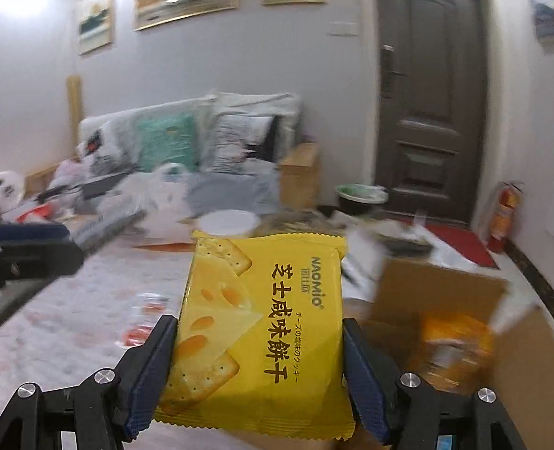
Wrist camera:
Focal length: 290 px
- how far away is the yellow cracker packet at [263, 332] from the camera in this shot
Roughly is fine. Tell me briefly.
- Approximately 0.1 meters.
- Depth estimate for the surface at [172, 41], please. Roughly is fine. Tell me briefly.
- 1.6 meters.
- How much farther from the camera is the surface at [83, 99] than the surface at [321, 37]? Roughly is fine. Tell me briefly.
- Something like 0.4 meters.
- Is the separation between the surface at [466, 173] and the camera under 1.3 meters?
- No
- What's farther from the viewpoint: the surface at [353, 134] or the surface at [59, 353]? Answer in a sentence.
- The surface at [353, 134] is the farther one.
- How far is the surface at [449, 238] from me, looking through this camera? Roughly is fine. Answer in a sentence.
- It's roughly 1.7 meters from the lens.
